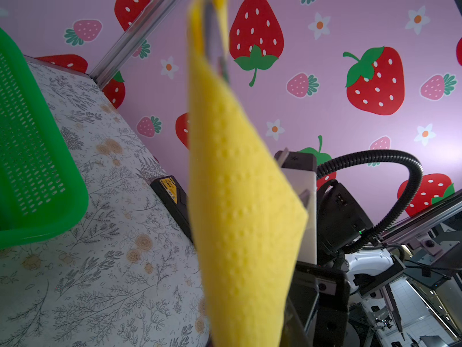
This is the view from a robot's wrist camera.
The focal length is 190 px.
The approach-axis offset between the TCP and the green basket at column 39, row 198 is 17.7 cm.
The lateral shift required before the jaws line up with the green basket is 30.7 cm left.
